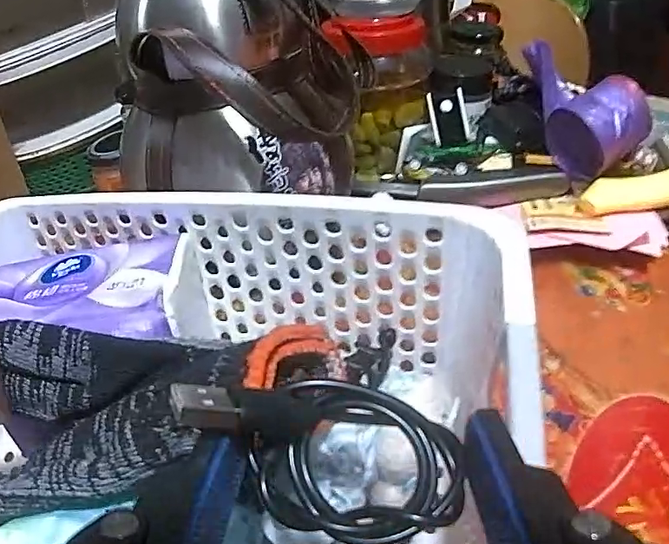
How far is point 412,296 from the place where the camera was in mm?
256

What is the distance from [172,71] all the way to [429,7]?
23.9cm

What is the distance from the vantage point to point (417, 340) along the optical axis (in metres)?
0.267

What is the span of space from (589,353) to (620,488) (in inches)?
3.71

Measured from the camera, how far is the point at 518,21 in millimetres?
724

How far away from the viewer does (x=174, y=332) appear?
0.219 meters

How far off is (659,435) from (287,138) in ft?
0.852

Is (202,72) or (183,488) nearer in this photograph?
(183,488)

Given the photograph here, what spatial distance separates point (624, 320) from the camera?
317 mm

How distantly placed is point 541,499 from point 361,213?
16.7 cm

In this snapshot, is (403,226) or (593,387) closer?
(403,226)

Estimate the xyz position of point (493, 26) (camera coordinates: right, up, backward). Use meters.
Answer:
(0.166, 0.261, -0.502)

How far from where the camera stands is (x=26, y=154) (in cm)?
45.9

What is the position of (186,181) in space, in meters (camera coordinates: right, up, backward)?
(-0.085, 0.052, -0.293)

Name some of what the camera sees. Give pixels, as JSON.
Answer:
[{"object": "coiled USB cable", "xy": [359, 468]}]

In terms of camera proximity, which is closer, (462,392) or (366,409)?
(366,409)

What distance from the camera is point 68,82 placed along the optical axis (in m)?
0.448

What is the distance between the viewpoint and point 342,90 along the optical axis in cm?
26.3
